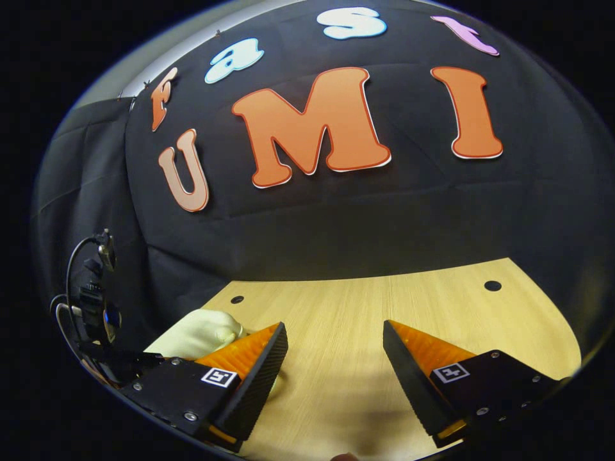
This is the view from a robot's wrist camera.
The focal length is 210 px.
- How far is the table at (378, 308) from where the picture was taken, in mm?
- Looks like 478 millimeters.
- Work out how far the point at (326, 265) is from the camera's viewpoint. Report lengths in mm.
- It's 624 millimeters away.
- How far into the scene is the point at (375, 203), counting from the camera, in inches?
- Roughly 18.9 inches.
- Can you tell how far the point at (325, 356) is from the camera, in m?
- 0.369 meters, roughly.
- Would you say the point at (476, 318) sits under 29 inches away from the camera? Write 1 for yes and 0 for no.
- 1
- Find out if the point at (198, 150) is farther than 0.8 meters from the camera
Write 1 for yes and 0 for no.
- 0
